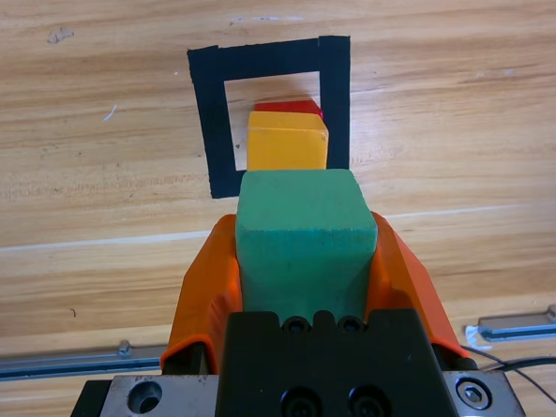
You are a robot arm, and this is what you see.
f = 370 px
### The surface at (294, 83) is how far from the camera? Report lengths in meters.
0.240

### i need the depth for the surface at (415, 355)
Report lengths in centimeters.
7.1

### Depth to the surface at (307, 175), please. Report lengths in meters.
0.133

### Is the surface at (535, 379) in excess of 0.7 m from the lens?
no

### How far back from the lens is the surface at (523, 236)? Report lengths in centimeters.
29.8

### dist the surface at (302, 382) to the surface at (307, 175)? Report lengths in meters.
0.079

